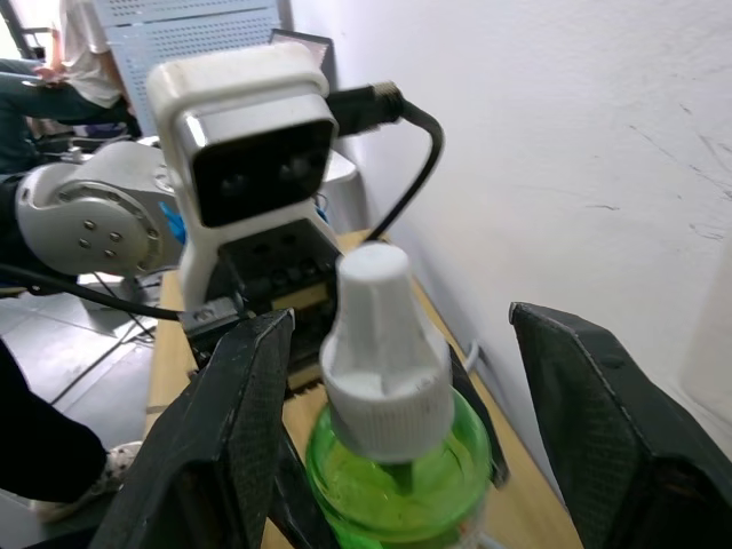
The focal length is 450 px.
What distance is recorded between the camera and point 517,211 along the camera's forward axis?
1.117 feet

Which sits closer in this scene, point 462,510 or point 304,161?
point 462,510

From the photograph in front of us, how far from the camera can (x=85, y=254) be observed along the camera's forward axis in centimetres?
22.0

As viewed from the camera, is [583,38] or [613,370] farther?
[583,38]

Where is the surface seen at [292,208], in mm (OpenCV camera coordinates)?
(-26, -23, 155)

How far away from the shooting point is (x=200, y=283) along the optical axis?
0.16m

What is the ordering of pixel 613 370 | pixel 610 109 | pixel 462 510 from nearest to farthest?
pixel 613 370, pixel 462 510, pixel 610 109

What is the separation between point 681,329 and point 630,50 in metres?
0.14

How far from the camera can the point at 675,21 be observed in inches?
7.34

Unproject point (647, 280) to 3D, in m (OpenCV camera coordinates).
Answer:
(0.147, 0.003, 0.235)

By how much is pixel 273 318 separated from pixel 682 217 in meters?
0.21

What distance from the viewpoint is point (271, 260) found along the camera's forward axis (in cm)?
14.8

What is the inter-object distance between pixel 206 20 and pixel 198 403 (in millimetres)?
1224

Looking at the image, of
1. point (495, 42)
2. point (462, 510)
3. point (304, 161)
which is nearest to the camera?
point (462, 510)

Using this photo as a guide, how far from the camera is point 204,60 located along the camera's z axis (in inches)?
4.48

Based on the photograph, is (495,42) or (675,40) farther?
(495,42)

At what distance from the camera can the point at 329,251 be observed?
0.501ft

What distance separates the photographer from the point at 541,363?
0.292 feet

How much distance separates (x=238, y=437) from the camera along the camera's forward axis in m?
0.07

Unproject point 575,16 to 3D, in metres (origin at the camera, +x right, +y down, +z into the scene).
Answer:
(0.112, -0.138, 0.238)

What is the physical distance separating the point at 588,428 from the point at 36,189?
241 millimetres

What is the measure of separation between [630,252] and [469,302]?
0.23m

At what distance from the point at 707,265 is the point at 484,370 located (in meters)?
0.28
